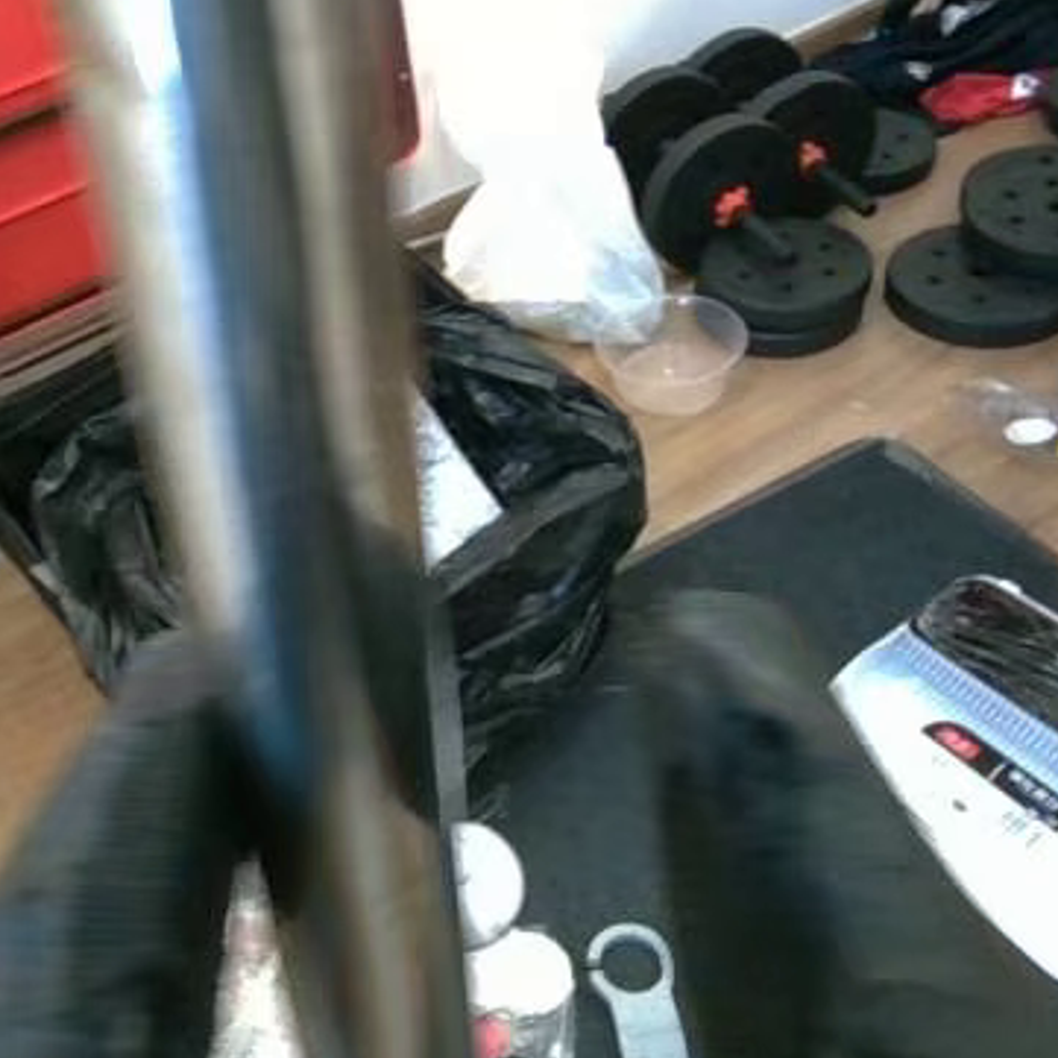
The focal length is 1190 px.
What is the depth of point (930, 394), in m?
1.242
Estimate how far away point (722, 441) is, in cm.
123.8
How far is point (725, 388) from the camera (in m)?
1.296
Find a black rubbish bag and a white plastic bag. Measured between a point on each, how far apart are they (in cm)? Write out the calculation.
Black rubbish bag: pixel (549, 446), depth ≈ 101.0 cm
White plastic bag: pixel (549, 244), depth ≈ 134.5 cm
Offset across the image ≈ 23.6 cm
Depth offset = 134.5 − 101.0 = 33.5 cm
Straight-line distance = √(offset across the image² + depth offset²) = √(23.6² + 33.5²) = 41.0 cm
